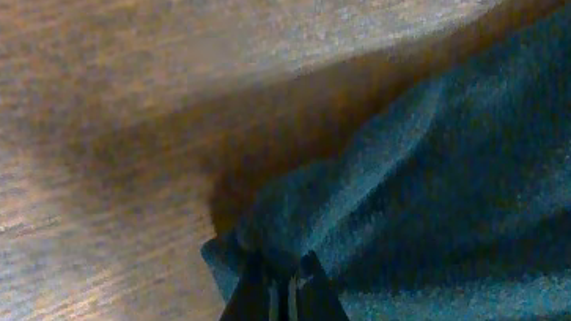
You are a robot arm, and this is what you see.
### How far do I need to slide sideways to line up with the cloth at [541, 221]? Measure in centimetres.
right: 6.1 cm

